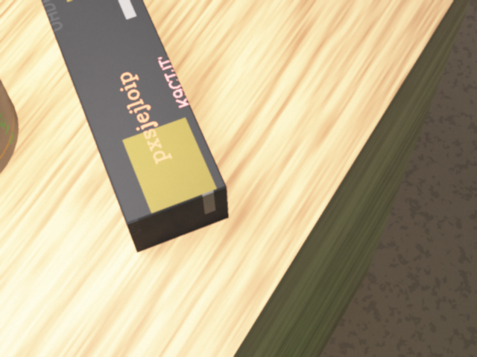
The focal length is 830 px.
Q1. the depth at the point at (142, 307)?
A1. 415 millimeters.

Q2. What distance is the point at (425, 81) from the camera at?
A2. 581 millimeters.

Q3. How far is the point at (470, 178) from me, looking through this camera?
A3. 1177 millimeters.

